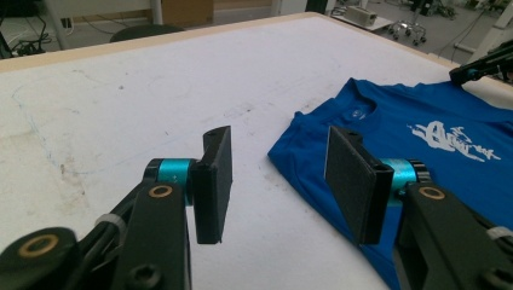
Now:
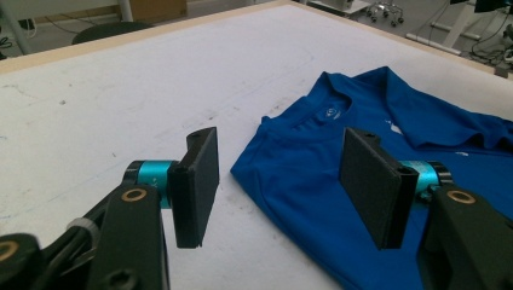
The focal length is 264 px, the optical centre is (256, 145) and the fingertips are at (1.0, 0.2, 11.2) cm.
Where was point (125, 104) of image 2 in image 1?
[173, 93]
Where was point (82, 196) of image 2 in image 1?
[143, 163]
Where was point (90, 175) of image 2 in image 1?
[148, 148]
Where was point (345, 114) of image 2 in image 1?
[369, 116]
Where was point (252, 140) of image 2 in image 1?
[286, 131]
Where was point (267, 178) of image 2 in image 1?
[301, 161]
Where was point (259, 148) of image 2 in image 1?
[292, 138]
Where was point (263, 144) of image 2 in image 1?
[296, 135]
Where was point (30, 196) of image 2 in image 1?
[101, 159]
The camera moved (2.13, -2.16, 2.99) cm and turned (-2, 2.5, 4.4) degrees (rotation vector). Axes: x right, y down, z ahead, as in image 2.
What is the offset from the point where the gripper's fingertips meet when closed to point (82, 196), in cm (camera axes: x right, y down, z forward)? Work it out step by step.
Same point in image 1: (143, 163)
Lens distortion: small
Corrected for the turn = (143, 163) rotated by (2, -2.5, -4.4) degrees = (131, 163)
Parallax in x = 131 − 82 = 49 px
Pixels from centre = 131 − 256 = -125 px
Depth = (focal length × move right − pixels from centre × move ahead) / parallax = (264 × 2.13 − (-125) × 2.99) / 49 = (562.32 − (-373.75)) / 49 = 936.07 / 49 = 19.1 cm
Right of the camera ≈ -12.7 cm
Down from the camera ≈ 3.8 cm
Offset = (right, down, depth) − fingertips = (-12.7, 3.8, 19.1) − (1.0, 0.2, 11.2) = (-13.7, 3.6, 7.9) cm
Between the fingers? no
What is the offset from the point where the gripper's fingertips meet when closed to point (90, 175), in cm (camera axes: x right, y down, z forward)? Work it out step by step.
Same point in image 1: (148, 148)
Lens distortion: small
Corrected for the turn = (148, 148) rotated by (2, -2.5, -4.4) degrees = (135, 148)
Parallax in x = 135 − 90 = 45 px
Pixels from centre = 135 − 256 = -121 px
Depth = (focal length × move right − pixels from centre × move ahead) / parallax = (264 × 2.13 − (-121) × 2.99) / 45 = (562.32 − (-361.79)) / 45 = 924.11 / 45 = 20.5 cm
Right of the camera ≈ -13.1 cm
Down from the camera ≈ 2.4 cm
Offset = (right, down, depth) − fingertips = (-13.1, 2.4, 20.5) − (1.0, 0.2, 11.2) = (-14.1, 2.2, 9.3) cm
Between the fingers? no
